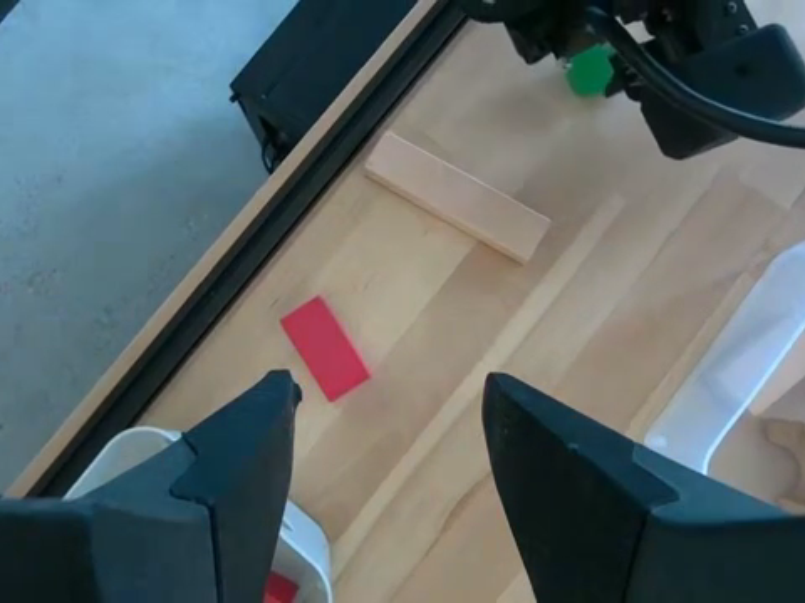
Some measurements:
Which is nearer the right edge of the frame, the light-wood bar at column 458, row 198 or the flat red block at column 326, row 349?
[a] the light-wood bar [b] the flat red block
a
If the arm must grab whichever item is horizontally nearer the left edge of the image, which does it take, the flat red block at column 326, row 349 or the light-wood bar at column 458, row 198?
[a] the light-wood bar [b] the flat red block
b
